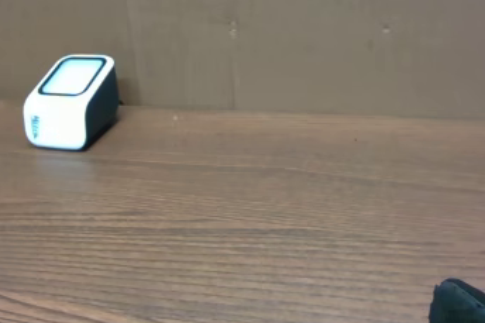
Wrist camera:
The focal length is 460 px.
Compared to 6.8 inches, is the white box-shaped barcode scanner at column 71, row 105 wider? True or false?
False
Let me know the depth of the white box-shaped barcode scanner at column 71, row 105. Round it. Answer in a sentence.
That's 22 inches.
